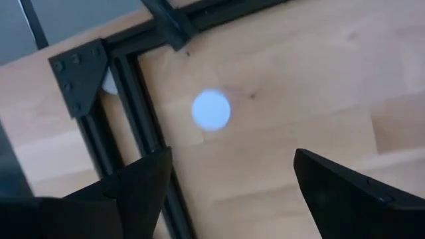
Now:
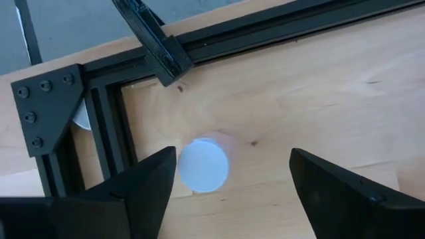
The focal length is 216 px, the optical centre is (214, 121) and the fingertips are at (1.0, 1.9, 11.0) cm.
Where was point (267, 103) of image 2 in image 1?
[263, 61]
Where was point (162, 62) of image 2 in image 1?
[171, 31]
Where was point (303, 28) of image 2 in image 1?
out of view
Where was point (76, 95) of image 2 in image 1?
[102, 65]
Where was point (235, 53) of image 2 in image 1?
[232, 19]
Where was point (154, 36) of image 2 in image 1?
[163, 8]
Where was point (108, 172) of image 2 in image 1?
[136, 126]
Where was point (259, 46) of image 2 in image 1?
[253, 11]
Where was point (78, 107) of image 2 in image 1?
[105, 75]
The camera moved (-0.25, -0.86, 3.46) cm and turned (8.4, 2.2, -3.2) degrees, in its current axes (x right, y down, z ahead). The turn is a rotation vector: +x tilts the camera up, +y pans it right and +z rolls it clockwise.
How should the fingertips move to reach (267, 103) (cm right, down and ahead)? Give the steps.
Match in image 1: (263, 61)
Lens distortion: small
Without the rotation = (263, 61) rotated by (-8.4, -2.2, 3.2) degrees = (255, 97)
Shift in x = 255 - 267 = -12 px
Pixels from centre = 255 - 214 = 41 px
Depth = (focal length * move right - pixels from centre * move ahead) / shift = (216 * (-0.25) - 41 * 3.46) / (-12) = (-54 - 141.86) / (-12) = -195.86 / (-12) = 16.3 cm
Right of the camera = (x - centre x) * depth / focal length = (267 - 214) * 16.3 / 216 = 4.0 cm
Down from the camera = (y - centre y) * depth / focal length = (103 - 121) * 16.3 / 216 = -1.4 cm
Offset = (right, down, depth) - fingertips = (4.0, -1.4, 16.3) - (1.0, 1.9, 11.0) = (3.0, -3.3, 5.3) cm
If I closed now, would that point be between the fingertips? no
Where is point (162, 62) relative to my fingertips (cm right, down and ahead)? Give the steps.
Match in image 1: (171, 31)
Lens distortion: small
Without the rotation = (171, 31) rotated by (-8.4, -2.2, 3.2) degrees = (169, 63)
Shift in x = 169 - 162 = 7 px, too small to triangulate
Depth ≈ 13.9 cm
Right of the camera = (x - centre x) * depth / focal length = (162 - 214) * 13.9 / 216 = -3.3 cm
Down from the camera = (y - centre y) * depth / focal length = (62 - 121) * 13.9 / 216 = -3.8 cm
Offset = (right, down, depth) - fingertips = (-3.3, -3.8, 13.9) - (1.0, 1.9, 11.0) = (-4.3, -5.7, 2.9) cm
If I closed now, would that point be between the fingertips? no
